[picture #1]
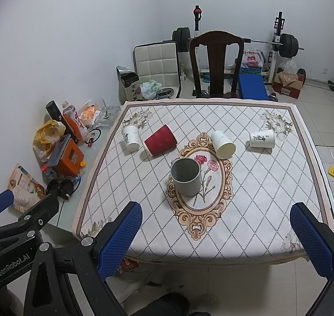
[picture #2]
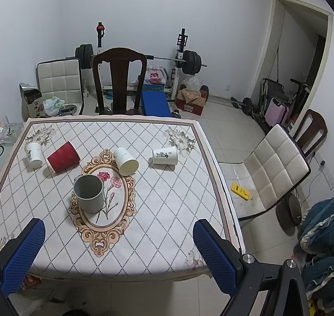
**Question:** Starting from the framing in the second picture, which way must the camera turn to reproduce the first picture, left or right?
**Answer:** left

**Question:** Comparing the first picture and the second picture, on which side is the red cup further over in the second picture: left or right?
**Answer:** left

